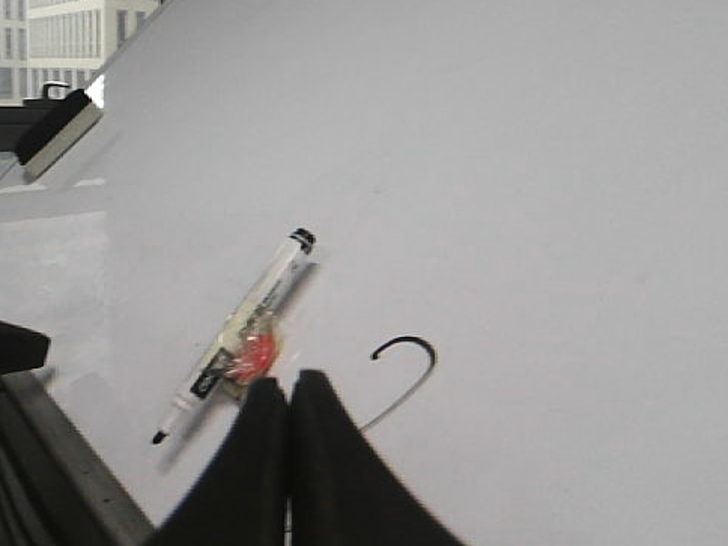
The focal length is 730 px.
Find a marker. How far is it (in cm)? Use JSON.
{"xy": [273, 286], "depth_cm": 40.6}
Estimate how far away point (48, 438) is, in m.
0.470
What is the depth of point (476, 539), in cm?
26.7
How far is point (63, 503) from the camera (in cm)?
43.7
